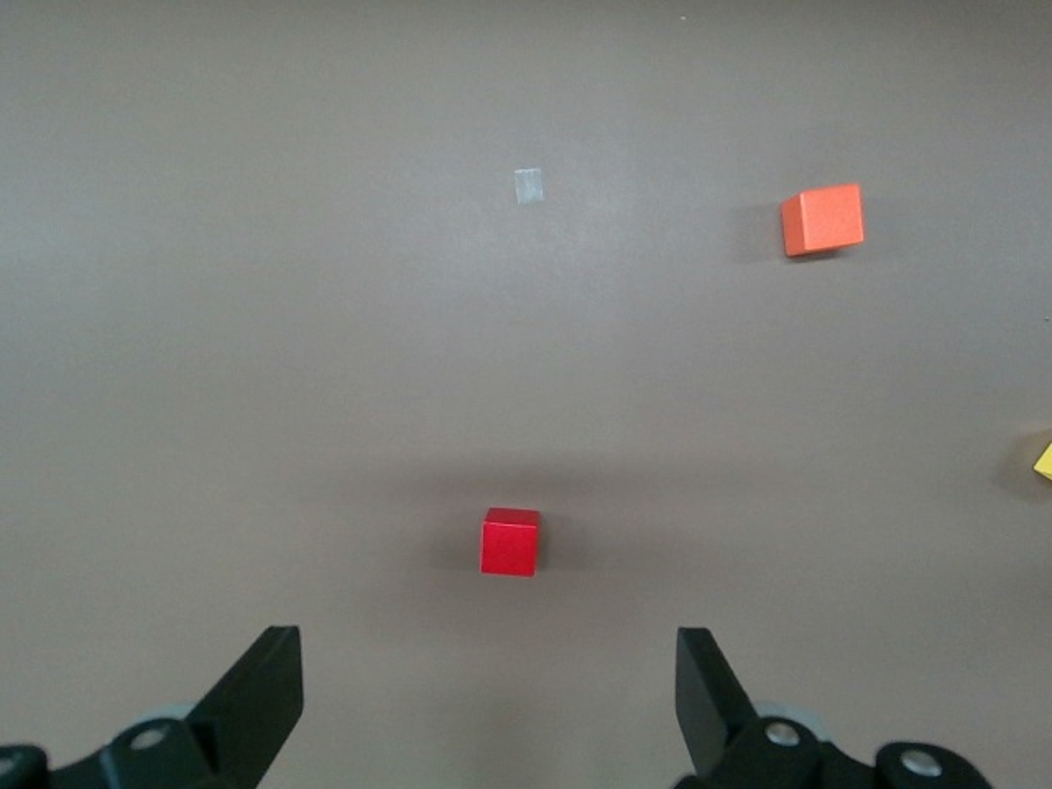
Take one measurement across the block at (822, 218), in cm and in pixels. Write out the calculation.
Actual size ~ 5.4 cm
Opposite edges: (817, 188), (828, 251)
Size in the image = sqrt((828 - 817)**2 + (251 - 188)**2) = 64 px
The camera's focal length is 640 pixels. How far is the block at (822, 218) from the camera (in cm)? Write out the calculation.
Depth = focal length * actual size / size in the image = 640 * 5.4 / 64 = 54.0 cm
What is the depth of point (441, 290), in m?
0.601
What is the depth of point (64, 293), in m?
0.615
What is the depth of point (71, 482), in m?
0.641
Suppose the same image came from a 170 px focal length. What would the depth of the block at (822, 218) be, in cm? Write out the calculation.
Depth = focal length * actual size / size in the image = 170 * 5.4 / 64 = 14.3 cm
